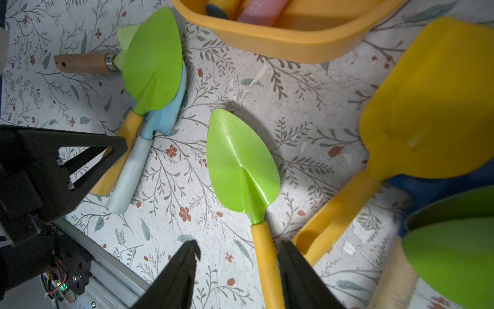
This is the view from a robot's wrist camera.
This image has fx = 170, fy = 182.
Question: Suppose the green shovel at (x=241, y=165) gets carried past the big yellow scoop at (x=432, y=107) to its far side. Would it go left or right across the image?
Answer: Right

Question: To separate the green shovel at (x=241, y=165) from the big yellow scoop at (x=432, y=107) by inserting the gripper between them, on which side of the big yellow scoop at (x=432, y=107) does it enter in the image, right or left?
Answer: Left

